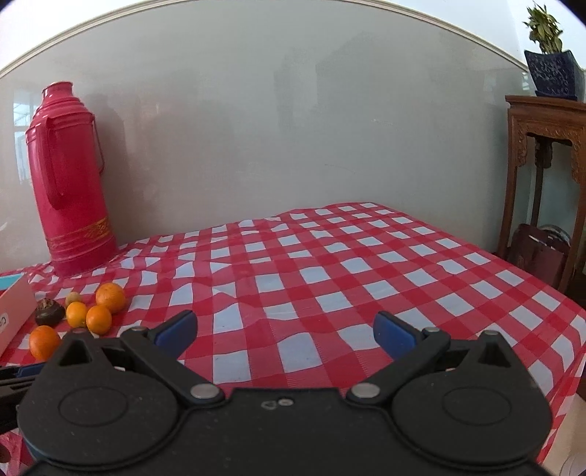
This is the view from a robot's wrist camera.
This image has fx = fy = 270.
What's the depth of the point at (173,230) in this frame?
Around 55.2 cm.

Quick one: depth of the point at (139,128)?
Estimated at 46.5 cm.

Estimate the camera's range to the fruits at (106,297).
Around 26.2 cm.

